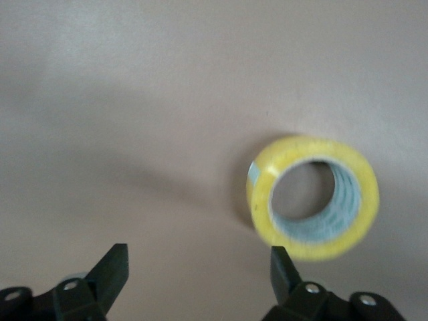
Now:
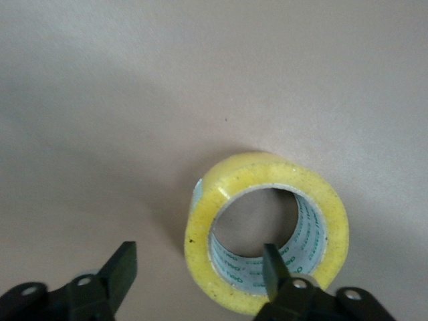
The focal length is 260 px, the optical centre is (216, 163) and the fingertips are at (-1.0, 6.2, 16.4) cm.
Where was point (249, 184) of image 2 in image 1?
[295, 160]
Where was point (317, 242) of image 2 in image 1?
[353, 199]
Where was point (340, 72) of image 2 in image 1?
[356, 62]
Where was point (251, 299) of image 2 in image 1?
[306, 249]
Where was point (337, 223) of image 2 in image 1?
[368, 183]
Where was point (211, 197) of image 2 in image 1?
[267, 174]
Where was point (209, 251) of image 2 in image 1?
[270, 214]
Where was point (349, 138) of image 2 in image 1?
[370, 113]
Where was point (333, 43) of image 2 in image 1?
[347, 39]
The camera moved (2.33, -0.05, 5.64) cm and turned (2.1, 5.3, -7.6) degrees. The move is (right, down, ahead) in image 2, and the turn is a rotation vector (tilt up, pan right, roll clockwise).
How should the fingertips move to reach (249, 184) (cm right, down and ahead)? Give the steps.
In image 1: (295, 160)
Lens distortion: small
With the camera's turn undone = (295, 160) rotated by (-2.1, -5.3, 7.6) degrees = (269, 178)
Disparity in x = 269 − 249 = 20 px
Pixels from centre = 269 − 216 = 53 px
Depth = (focal length × move right − pixels from centre × move ahead) / disparity = (260 × 2.33 − 53 × 5.64) / 20 = (605.8 − 298.92) / 20 = 306.88 / 20 = 15.3 cm
Right of the camera = (x − centre x) × depth / focal length = (249 − 216) × 15.3 / 260 = 1.9 cm
Down from the camera = (y − centre y) × depth / focal length = (184 − 163) × 15.3 / 260 = 1.2 cm
From the fingertips = (right, down, depth) − fingertips = (1.9, 1.2, 15.3) − (-1.0, 6.2, 16.4) = (2.9, -5.0, -1.1) cm
Between the fingers? no
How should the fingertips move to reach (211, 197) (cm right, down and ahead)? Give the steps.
In image 1: (267, 174)
Lens distortion: small
With the camera's turn undone = (267, 174) rotated by (-2.1, -5.3, 7.6) degrees = (240, 188)
Disparity in x = 240 − 211 = 29 px
Pixels from centre = 240 − 216 = 24 px
Depth = (focal length × move right − pixels from centre × move ahead) / disparity = (260 × 2.33 − 24 × 5.64) / 29 = (605.8 − 135.36) / 29 = 470.44 / 29 = 16.2 cm
Right of the camera = (x − centre x) × depth / focal length = (211 − 216) × 16.2 / 260 = -0.3 cm
Down from the camera = (y − centre y) × depth / focal length = (197 − 163) × 16.2 / 260 = 2.1 cm
From the fingertips = (right, down, depth) − fingertips = (-0.3, 2.1, 16.2) − (-1.0, 6.2, 16.4) = (0.7, -4.1, -0.2) cm
Between the fingers? no
